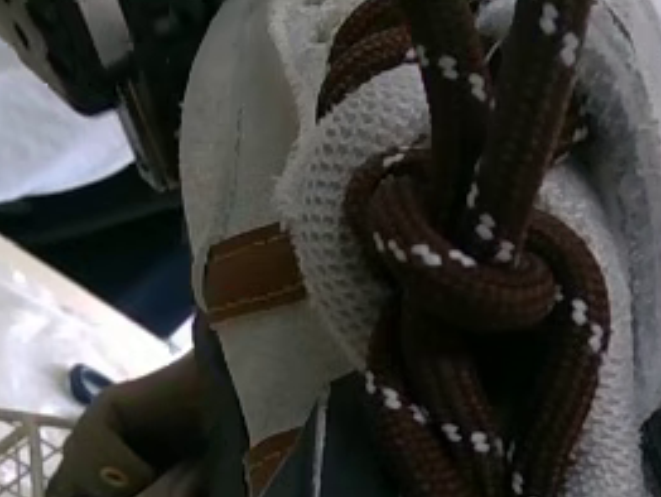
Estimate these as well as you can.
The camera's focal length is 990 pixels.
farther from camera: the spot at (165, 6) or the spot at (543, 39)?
The spot at (165, 6).
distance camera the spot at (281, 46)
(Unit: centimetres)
13.5 centimetres.
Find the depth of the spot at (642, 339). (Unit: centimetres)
7.5 centimetres.
